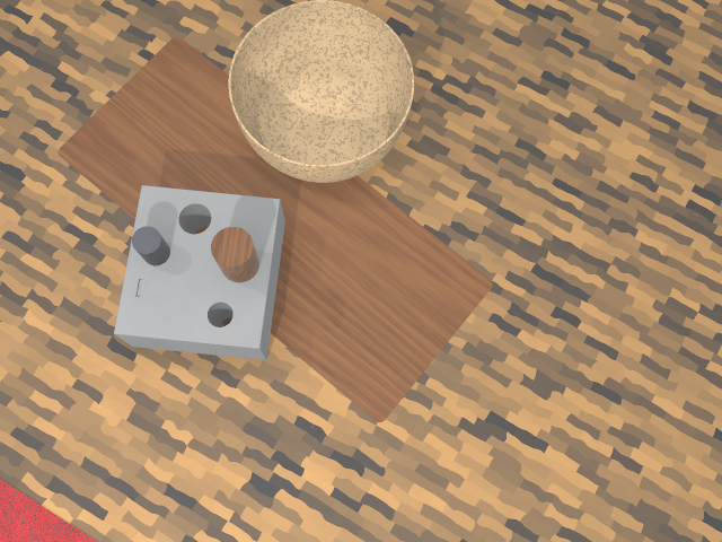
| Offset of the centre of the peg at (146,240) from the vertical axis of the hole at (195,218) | 5.2 cm |
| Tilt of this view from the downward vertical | 16 deg |
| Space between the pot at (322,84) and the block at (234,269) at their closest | 3.4 cm |
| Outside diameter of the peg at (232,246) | 4.0 cm |
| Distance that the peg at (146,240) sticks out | 4.1 cm |
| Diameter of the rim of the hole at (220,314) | 2.6 cm |
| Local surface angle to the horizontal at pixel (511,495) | 0 deg |
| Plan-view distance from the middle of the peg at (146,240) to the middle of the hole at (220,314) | 9.4 cm |
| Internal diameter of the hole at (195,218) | 3.4 cm |
